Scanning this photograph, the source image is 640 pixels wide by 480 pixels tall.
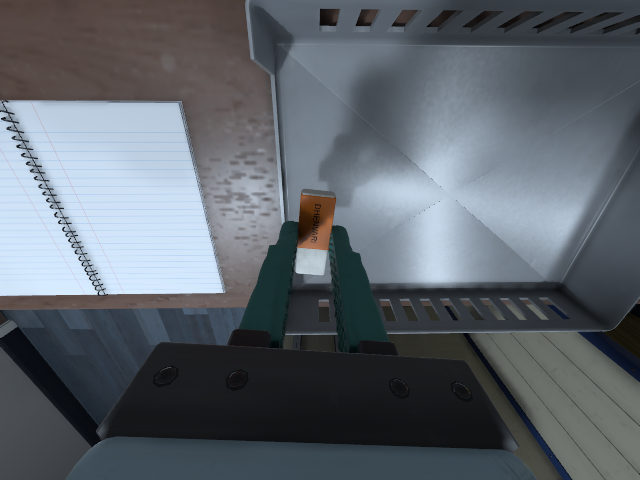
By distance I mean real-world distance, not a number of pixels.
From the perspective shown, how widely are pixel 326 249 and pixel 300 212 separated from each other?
33 millimetres

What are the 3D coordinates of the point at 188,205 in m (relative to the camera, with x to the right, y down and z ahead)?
(-0.133, -0.035, 0.236)

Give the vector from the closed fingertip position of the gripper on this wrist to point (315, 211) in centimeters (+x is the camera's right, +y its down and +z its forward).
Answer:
(0.1, -1.4, -1.7)

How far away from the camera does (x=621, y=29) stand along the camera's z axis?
0.160 metres

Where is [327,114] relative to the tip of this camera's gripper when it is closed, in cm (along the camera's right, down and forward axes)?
(1.1, -10.4, 3.3)

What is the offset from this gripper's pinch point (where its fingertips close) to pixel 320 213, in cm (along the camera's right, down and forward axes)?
(0.5, -1.3, -1.6)

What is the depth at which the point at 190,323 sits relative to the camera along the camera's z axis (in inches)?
55.14

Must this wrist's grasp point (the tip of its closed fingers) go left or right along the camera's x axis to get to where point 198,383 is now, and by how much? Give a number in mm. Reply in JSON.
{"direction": "left", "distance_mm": 22}

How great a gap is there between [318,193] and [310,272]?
59 millimetres

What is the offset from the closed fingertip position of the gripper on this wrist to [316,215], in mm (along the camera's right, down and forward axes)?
(2, -12, -16)

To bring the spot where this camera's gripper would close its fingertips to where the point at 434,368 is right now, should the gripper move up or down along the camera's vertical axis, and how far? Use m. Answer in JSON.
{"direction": "down", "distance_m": 0.037}

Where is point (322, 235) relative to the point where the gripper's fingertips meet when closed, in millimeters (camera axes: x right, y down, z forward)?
(6, 1, -9)

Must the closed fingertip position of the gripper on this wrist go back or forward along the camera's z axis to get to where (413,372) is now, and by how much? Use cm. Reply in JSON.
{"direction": "back", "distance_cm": 11.0}

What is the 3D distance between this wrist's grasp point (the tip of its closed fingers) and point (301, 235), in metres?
0.013

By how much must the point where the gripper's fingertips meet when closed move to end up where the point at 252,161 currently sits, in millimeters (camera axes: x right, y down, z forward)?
(-60, -70, 53)

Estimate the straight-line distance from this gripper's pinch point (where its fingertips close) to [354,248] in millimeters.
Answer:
104

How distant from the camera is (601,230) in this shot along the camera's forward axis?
0.248 meters

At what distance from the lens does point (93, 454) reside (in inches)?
1.50

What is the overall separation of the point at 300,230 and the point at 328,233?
1.9 cm

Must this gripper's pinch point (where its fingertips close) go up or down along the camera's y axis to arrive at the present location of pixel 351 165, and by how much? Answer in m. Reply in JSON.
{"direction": "up", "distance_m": 0.066}
